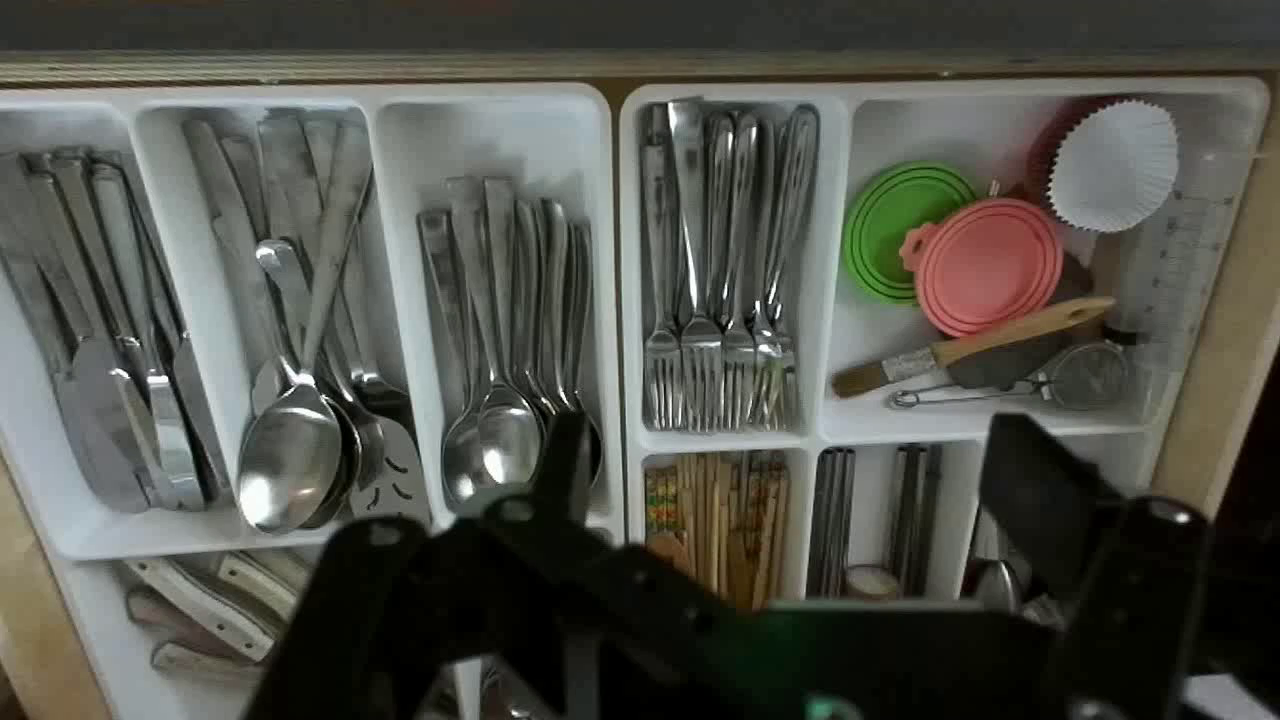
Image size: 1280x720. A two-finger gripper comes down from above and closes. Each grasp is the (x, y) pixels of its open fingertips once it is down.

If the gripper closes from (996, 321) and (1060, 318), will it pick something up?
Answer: No

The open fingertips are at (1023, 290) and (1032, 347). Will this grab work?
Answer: Yes

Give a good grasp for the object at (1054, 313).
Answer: [[1031, 291], [1043, 341]]

